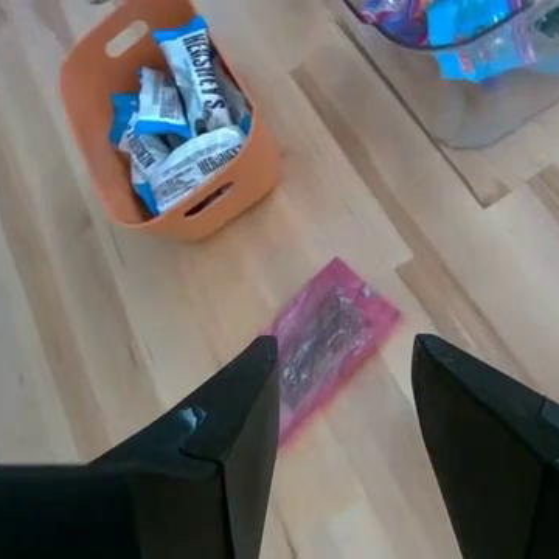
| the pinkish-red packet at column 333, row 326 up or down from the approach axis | down |
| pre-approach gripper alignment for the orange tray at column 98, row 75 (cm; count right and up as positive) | -15.7, 6.4 |
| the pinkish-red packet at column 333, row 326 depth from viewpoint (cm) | 27.9 |
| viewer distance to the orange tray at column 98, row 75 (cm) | 34.3 |
